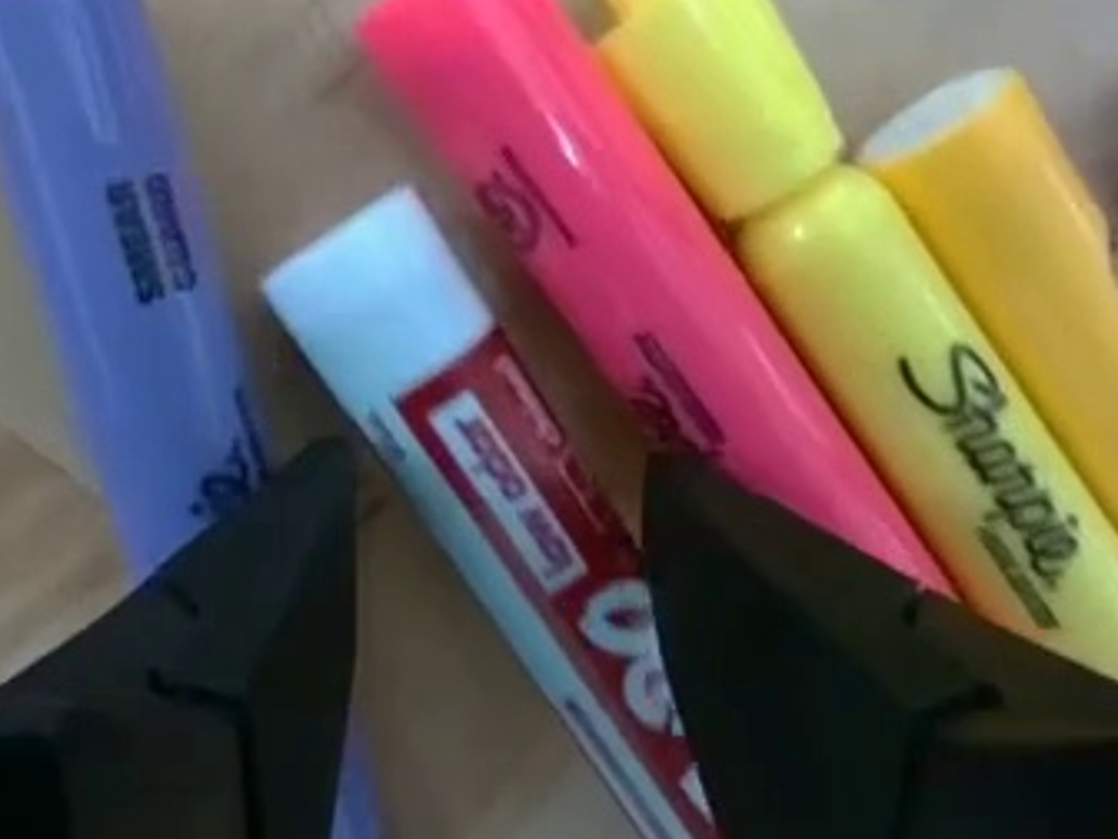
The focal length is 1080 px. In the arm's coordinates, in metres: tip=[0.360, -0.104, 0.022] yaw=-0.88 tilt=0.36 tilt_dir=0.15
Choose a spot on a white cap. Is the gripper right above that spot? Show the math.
White cap: at (384, 294)
Going straight down, the gripper lands at: (514, 494)
Gap right in the image ≈ -0.013 m
Gap up in the image ≈ 0.020 m
Image right, in the arm's axes = (cos(yaw), sin(yaw)) = (cos(-0.88), sin(-0.88)) = (0.637, -0.771)
Image up, in the arm's axes = (-sin(yaw), cos(yaw)) = (0.771, 0.637)
Move = gap right · image right + gap up · image up = -0.013 · (0.637, -0.771) + 0.020 · (0.771, 0.637) = (0.007, 0.023) m
New position = tip + move = (0.360, -0.104) + (0.007, 0.023) = (0.367, -0.081) m
Length of the move = √(0.007² + 0.023²) = 0.024 m
Lined up (within 0.02 m)? 0.024 ≥ 0.02, so no
